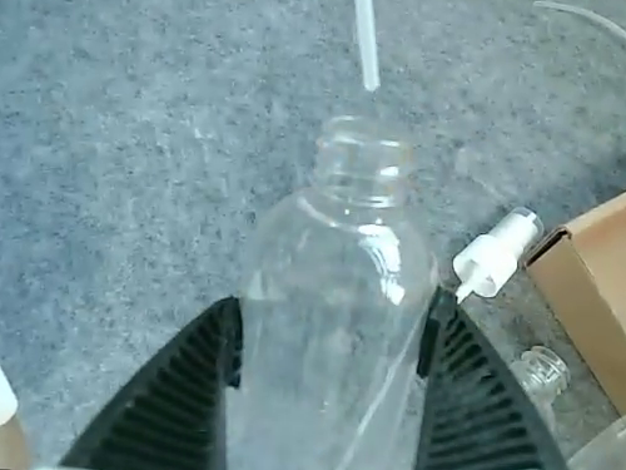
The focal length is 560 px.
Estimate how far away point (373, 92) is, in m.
0.296
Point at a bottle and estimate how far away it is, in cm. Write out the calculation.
Location: (339, 282)
Endpoints: (242, 306), (423, 322)
Size in the image = √((423 − 242)² + (322 − 306)²) = 182 px
Physical size ≈ 4.0 cm
Distance from the camera = focal length × physical size / size in the image = 560 × 4.0 / 182 = 12.3 cm
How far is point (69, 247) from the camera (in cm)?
23.9
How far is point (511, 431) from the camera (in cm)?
8.7
